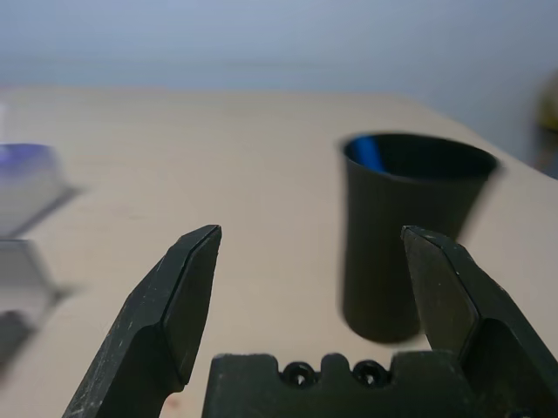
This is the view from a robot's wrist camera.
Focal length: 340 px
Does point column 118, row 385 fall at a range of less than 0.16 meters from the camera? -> yes
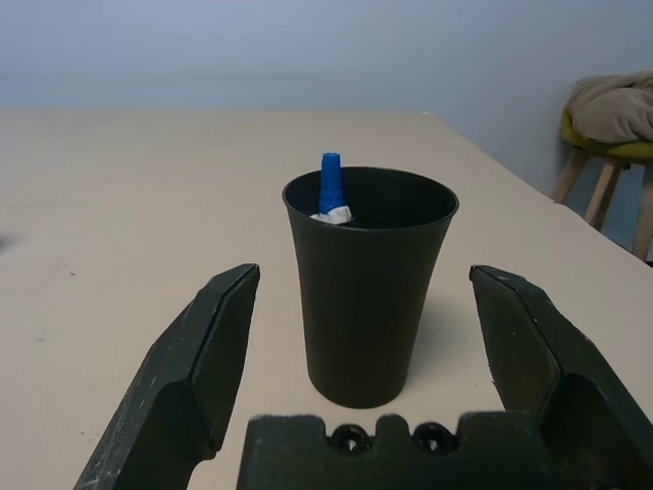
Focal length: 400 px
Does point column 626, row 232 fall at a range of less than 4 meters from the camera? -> yes
